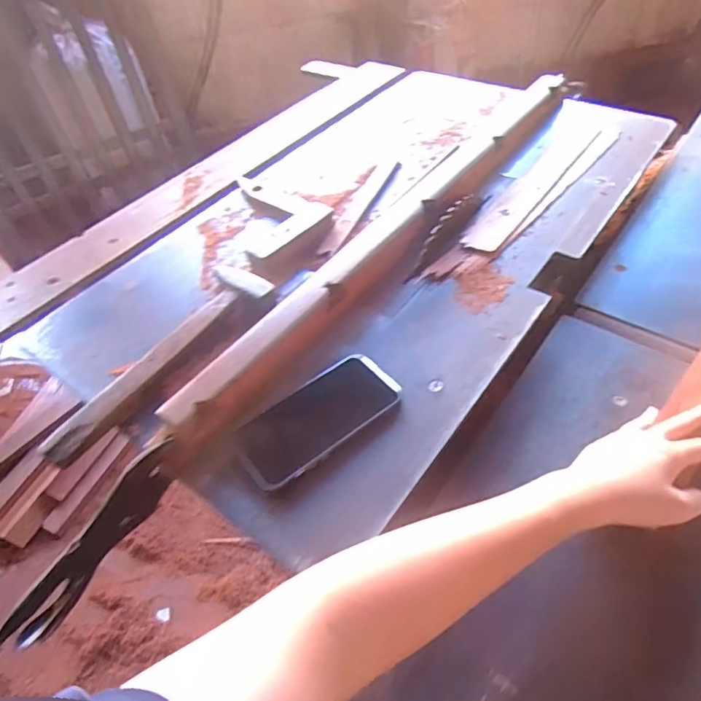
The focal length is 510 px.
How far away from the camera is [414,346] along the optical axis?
0.560m

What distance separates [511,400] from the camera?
1.814ft

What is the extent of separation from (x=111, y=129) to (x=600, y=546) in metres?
2.166

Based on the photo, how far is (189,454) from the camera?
1.585 ft

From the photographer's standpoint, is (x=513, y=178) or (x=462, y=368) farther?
(x=513, y=178)

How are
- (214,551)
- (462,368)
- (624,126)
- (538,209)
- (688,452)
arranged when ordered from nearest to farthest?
(688,452)
(462,368)
(538,209)
(624,126)
(214,551)

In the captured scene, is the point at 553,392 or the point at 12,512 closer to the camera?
the point at 553,392

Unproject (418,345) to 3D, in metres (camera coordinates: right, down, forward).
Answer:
(0.074, -0.005, 0.560)

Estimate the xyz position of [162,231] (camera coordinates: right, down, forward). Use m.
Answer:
(-0.276, -0.174, 0.750)

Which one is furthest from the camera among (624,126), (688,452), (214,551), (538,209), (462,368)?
(214,551)

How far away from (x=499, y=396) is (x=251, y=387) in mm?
266

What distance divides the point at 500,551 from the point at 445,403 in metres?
0.175

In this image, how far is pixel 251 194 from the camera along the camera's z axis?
2.565 ft

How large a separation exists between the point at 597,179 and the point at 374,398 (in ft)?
1.630

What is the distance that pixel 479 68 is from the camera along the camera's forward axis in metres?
2.215

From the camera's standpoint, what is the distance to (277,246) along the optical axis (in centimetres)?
66.0

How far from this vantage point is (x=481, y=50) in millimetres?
2158

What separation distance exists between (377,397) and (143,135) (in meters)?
1.893

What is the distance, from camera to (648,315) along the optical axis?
2.019 feet

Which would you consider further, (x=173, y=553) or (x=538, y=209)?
(x=173, y=553)

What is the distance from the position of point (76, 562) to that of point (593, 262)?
684 mm

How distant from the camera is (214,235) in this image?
2.391 feet

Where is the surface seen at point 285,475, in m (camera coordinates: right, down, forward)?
(-0.058, 0.111, 0.456)
